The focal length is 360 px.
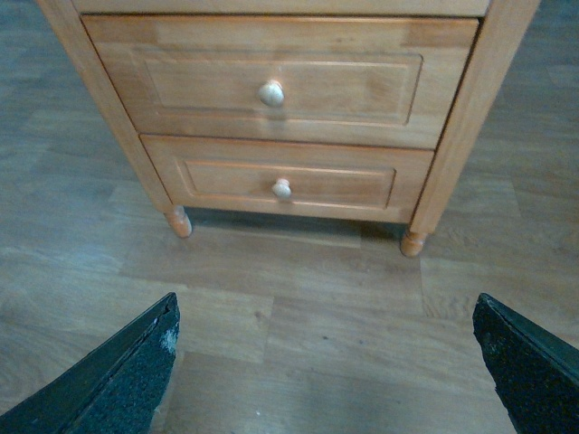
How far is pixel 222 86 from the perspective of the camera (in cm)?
39.0

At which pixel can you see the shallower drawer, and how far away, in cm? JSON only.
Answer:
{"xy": [225, 178], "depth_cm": 51.4}

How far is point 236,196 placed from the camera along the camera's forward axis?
0.548 meters

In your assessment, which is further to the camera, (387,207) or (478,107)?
(387,207)

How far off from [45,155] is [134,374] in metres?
0.972

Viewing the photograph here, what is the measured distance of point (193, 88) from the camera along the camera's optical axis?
0.398 metres

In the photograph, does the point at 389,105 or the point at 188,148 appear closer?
the point at 389,105

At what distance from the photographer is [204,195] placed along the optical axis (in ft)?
1.832

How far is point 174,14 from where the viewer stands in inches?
13.45

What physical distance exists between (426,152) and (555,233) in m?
0.397

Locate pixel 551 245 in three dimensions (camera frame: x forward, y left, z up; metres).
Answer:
(0.627, -0.460, -0.042)

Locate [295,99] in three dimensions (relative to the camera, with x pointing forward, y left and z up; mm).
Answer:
(391, -6, 132)

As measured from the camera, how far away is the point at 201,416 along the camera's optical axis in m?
0.500

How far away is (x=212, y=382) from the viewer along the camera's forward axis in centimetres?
52.7

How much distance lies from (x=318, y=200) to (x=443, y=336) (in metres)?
0.284

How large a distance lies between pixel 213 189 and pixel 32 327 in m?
0.388

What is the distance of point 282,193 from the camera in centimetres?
50.0

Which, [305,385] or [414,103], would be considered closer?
[414,103]
